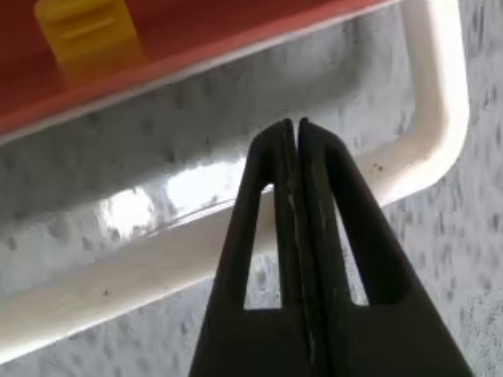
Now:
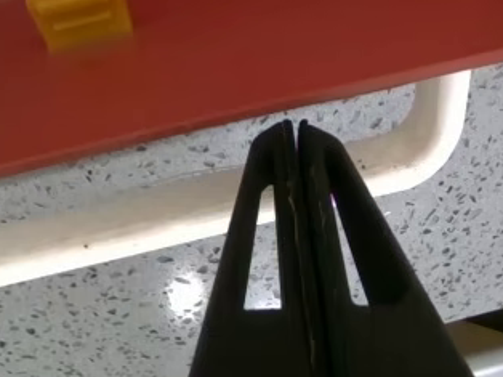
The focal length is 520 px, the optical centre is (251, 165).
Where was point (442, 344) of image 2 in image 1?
on the gripper
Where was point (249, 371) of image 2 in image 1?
on the gripper
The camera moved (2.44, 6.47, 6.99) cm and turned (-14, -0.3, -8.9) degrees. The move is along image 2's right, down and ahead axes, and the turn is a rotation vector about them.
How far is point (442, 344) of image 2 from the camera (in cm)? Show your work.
In image 1: it moves with the camera, so can't triangulate
Estimated depth ≈ 6.8 cm
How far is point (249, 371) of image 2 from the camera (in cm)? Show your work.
In image 1: it moves with the camera, so can't triangulate
Estimated depth ≈ 6.7 cm
